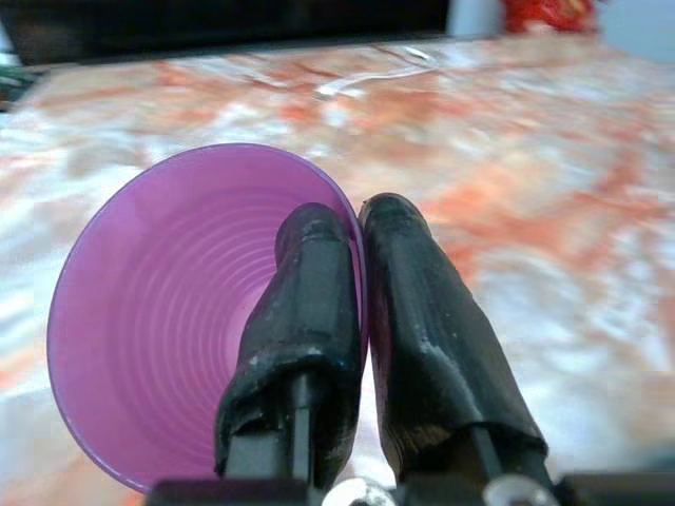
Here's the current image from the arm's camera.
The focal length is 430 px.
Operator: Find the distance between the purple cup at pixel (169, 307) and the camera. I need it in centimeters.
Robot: 12.3 centimeters.
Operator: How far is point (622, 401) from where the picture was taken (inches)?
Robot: 8.8 inches.
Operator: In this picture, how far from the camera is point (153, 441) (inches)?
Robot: 3.8 inches.
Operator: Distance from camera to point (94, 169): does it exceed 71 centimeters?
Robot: No.
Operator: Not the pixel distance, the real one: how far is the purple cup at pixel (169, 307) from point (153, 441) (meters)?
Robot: 0.038 meters.
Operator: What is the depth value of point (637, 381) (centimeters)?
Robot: 23.2 centimeters.
